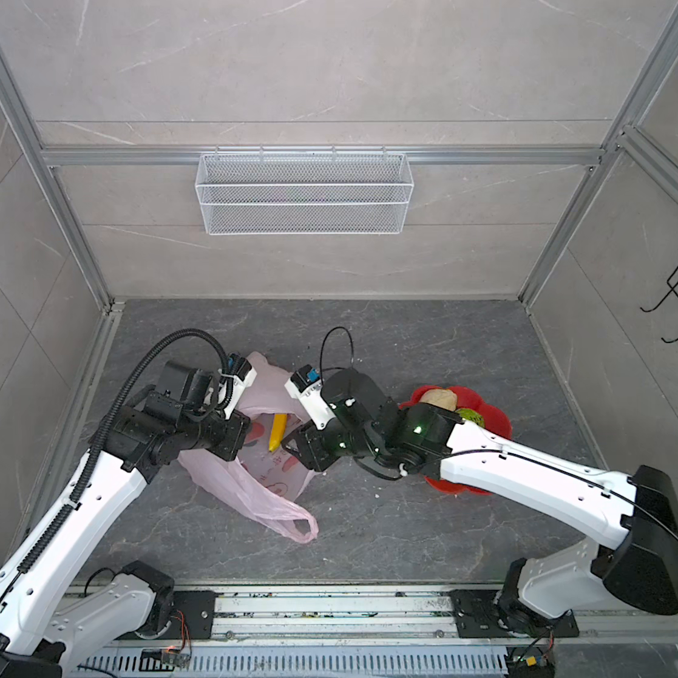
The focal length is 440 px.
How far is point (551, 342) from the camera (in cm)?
119.5
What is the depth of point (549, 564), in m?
0.597
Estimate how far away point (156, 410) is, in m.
0.554
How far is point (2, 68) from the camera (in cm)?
79.9
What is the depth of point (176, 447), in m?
0.533
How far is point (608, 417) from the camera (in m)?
0.970
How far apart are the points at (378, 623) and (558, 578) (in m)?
0.318
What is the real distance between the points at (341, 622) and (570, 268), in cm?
94.7
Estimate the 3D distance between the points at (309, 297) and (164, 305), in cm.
40.1
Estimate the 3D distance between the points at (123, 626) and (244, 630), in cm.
23.2
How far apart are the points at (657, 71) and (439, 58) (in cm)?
39.7
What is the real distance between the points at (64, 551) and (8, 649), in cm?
7.9
